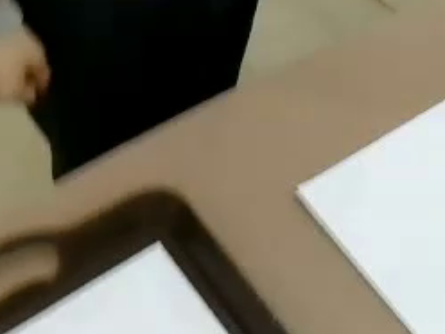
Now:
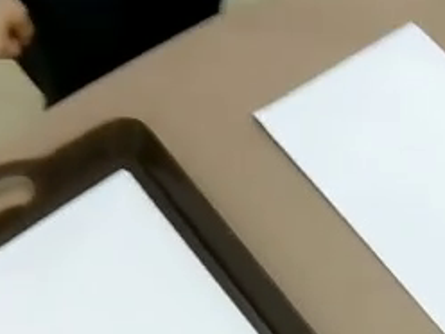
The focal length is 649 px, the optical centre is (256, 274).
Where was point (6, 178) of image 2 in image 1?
[28, 247]
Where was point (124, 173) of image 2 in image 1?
[157, 247]
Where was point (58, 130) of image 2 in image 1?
[85, 196]
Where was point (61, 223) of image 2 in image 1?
[89, 300]
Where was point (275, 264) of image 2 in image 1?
out of view
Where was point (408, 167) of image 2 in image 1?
out of view
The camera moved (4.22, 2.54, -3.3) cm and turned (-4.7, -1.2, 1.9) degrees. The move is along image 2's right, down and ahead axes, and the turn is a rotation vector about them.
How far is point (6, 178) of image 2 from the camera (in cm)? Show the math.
In image 1: (28, 247)
Lens distortion: too large to triangulate
Depth: about 50.0 cm
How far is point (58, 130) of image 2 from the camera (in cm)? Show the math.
In image 1: (85, 196)
Lens distortion: too large to triangulate
Depth: about 52.7 cm
